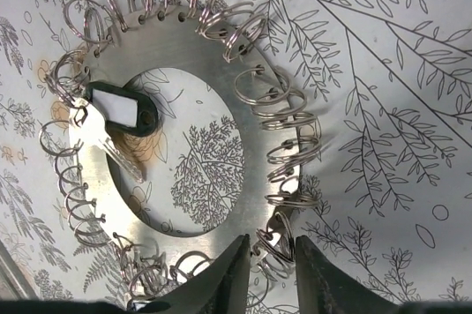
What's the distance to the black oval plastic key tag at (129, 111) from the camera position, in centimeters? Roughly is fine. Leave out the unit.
18
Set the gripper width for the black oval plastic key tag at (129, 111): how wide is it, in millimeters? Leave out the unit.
23
